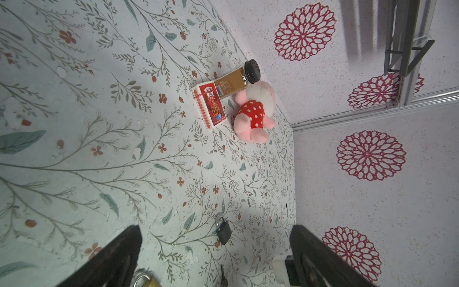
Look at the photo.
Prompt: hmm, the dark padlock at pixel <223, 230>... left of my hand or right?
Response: Right

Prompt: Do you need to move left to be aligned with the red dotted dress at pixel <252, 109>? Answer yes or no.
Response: No

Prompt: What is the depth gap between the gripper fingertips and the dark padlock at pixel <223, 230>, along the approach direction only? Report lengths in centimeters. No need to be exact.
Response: About 15 centimeters

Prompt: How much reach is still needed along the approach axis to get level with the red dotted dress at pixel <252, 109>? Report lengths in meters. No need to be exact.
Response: About 0.33 meters

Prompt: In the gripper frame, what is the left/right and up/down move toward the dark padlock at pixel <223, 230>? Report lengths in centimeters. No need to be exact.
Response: 2 centimeters right and 21 centimeters down

